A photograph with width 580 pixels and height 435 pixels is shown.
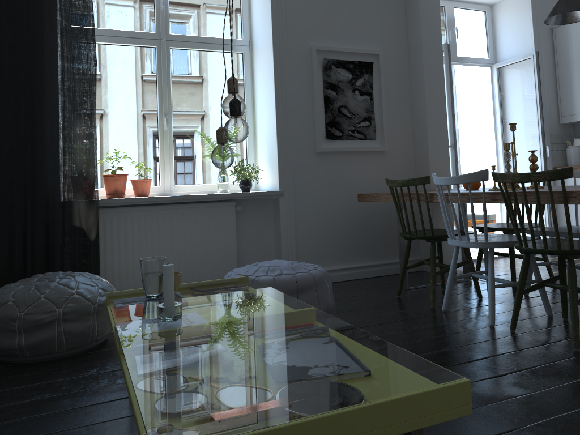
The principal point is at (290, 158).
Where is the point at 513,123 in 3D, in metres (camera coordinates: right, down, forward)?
(1.36, -0.21, 3.03)

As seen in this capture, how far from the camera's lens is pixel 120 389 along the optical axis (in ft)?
6.66

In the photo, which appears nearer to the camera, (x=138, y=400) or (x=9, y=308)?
(x=9, y=308)

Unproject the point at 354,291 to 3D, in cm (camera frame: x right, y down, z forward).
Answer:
(48, 99, 369)

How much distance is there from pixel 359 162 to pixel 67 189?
90.5 inches

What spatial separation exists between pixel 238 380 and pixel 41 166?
22.1 feet

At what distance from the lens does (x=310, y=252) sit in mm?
4038

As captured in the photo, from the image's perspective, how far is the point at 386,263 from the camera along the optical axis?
4.28m

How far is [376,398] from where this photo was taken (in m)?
8.23

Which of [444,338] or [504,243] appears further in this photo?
[504,243]

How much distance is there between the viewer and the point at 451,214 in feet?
14.3

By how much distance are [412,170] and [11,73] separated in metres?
3.22

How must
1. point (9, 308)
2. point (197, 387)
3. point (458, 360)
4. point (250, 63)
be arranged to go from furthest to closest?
point (197, 387), point (250, 63), point (9, 308), point (458, 360)

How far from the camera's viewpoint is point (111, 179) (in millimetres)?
3641

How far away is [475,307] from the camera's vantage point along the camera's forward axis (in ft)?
10.1

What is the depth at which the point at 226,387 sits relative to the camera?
346 inches

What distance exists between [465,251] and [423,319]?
0.68 metres

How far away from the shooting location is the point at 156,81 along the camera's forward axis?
414 centimetres

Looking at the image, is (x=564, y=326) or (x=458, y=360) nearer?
(x=458, y=360)

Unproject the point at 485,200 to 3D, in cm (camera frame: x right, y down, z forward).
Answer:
(107, 23, 272)

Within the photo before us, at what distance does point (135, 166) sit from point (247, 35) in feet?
5.13

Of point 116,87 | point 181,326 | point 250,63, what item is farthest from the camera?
point 181,326

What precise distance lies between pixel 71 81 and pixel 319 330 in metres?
5.73
